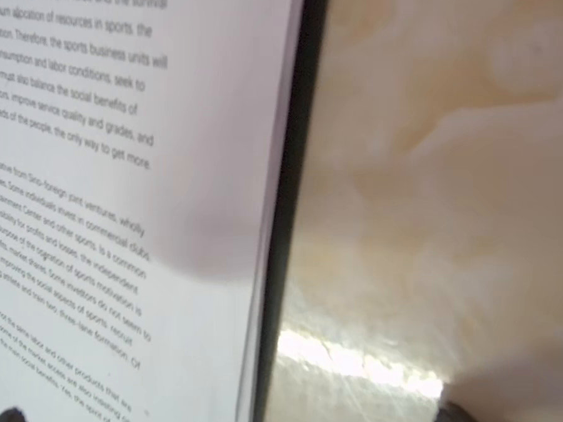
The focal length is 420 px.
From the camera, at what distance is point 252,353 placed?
0.118m

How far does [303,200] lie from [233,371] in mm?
54

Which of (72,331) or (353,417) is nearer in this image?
(353,417)

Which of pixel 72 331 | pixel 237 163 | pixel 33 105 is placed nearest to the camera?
pixel 237 163

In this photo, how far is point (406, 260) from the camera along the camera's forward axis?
3.73 inches

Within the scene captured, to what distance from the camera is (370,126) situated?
9.0cm

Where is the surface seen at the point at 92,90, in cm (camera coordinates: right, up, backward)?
(-5.5, 3.3, -11.5)

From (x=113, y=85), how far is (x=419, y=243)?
0.087 m

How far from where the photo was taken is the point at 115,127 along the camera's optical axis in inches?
4.53

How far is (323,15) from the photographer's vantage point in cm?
8.7

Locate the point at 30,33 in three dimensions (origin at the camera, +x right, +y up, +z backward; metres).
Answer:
(-0.078, 0.051, -0.119)

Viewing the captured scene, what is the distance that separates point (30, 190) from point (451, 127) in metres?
0.134

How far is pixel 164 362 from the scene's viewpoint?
5.23 inches

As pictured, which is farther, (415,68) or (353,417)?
(353,417)

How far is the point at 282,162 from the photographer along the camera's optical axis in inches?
3.92

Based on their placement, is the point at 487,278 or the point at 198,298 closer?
the point at 487,278

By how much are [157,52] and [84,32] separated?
2.6 centimetres

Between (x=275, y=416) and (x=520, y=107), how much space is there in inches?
3.73

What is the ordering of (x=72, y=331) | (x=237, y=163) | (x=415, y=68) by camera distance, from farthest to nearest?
(x=72, y=331) → (x=237, y=163) → (x=415, y=68)

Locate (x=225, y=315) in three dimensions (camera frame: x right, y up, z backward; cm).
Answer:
(-1.6, -2.7, -11.8)

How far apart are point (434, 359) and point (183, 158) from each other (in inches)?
2.93

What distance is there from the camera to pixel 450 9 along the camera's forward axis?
0.078 metres

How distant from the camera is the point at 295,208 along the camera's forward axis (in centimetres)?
10.2
